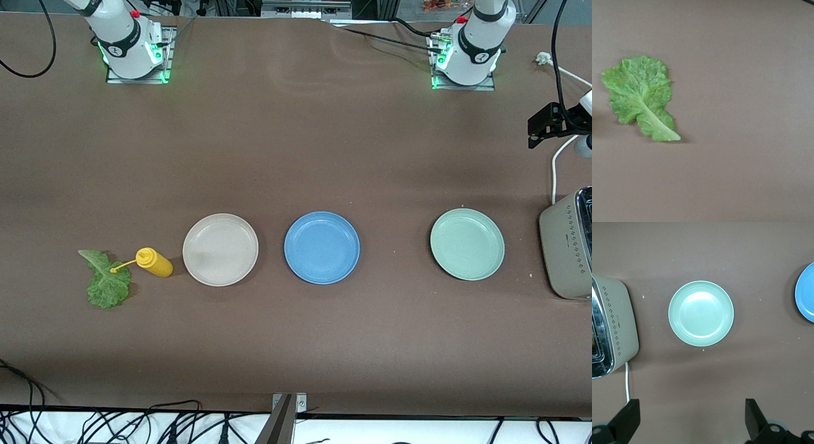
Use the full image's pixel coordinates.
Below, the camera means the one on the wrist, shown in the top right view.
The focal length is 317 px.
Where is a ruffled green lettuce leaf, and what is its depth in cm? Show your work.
Location: (639, 93)
Endpoints: (632, 56), (645, 136)
Span in the image = √((645 - 632)² + (136 - 56)²) = 81 px
Real span ≈ 14.1 cm
Depth = focal length · real span / span in the image = 317 · 14.1 / 81 = 55.2 cm
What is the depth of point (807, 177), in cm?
56.7
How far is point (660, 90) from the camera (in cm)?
55.2
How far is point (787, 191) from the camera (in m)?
0.568
